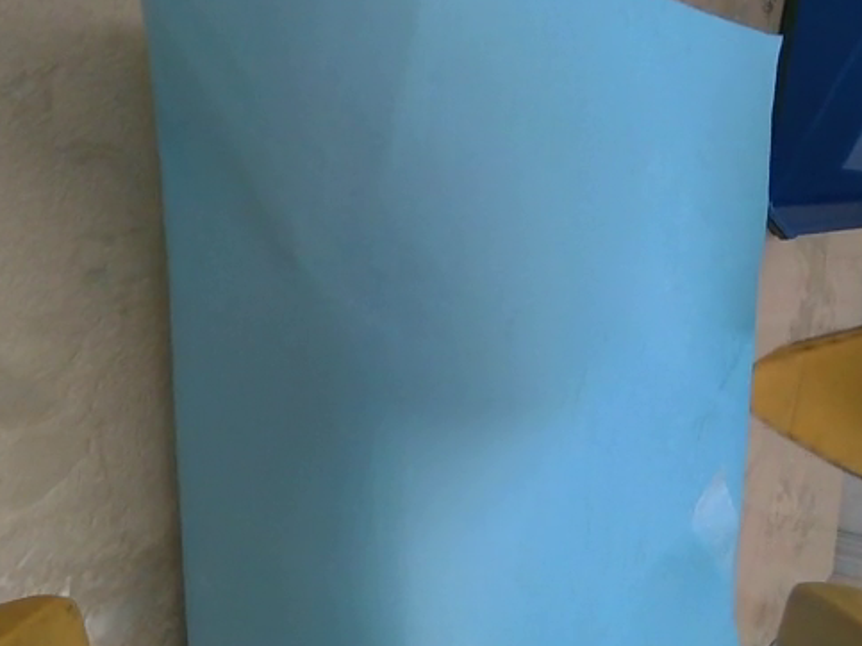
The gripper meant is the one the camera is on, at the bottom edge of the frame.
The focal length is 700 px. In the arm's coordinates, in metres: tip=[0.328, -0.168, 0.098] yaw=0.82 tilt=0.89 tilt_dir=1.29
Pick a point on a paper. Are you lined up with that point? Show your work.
Paper: at (463, 389)
Going straight down, the gripper lands at: (198, 522)
Gap right in the image: about 0.025 m
Gap up in the image: about 0.027 m
Image right, in the arm's axes = (cos(yaw), sin(yaw)) = (cos(0.82), sin(0.82)) = (0.682, 0.731)
Image up, in the arm's axes = (-sin(yaw), cos(yaw)) = (-0.731, 0.682)
Move = gap right * image right + gap up * image up = 0.025 * (0.682, 0.731) + 0.027 * (-0.731, 0.682) = (-0.003, 0.037) m
Goal = tip + move = (0.328, -0.168) + (-0.003, 0.037) = (0.325, -0.131) m
Length of the move = sqrt((-0.003)^2 + 0.037^2) = 0.037 m
Lined up (within 0.02 m)? 0.037 >= 0.02, so no
